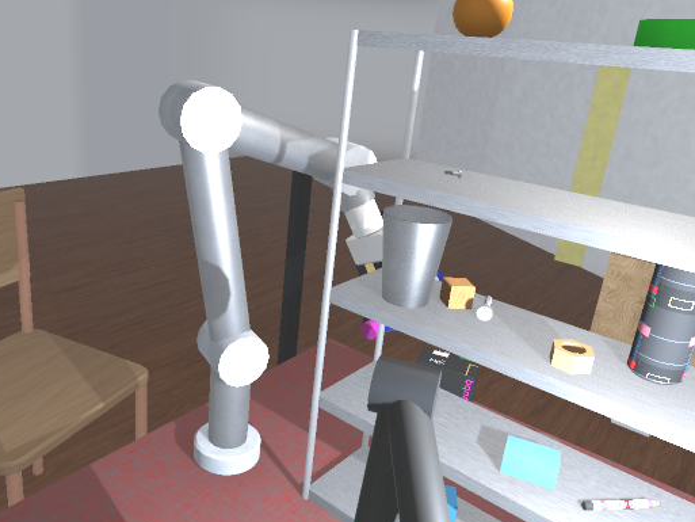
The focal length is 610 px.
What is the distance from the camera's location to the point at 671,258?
56.1cm

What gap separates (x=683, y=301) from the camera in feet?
2.06

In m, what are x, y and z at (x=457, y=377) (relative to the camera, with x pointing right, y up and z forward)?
(0.171, -0.184, 0.991)

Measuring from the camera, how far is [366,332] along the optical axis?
101.8 cm

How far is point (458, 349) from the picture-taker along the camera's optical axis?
706 millimetres

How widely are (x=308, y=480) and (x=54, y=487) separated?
14.66 inches

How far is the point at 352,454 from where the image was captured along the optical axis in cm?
99.8

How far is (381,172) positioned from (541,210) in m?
0.20

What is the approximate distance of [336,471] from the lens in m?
0.95

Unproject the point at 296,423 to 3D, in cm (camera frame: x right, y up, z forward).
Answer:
(-9.4, -29.0, 108.6)

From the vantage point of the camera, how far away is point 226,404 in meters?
0.91

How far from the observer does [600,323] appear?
235.8 centimetres
